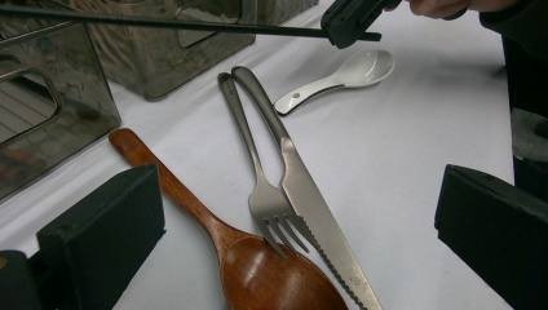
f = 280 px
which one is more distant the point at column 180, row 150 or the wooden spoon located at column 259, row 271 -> the point at column 180, row 150
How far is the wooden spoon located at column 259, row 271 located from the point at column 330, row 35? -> 16.6 cm
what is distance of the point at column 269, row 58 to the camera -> 28.8 cm
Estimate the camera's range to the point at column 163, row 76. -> 21.9 cm
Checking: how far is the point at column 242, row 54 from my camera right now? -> 28.9 cm
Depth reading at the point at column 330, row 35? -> 20.3 cm
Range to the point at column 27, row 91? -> 14.1 cm
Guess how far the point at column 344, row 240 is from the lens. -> 15.4 cm
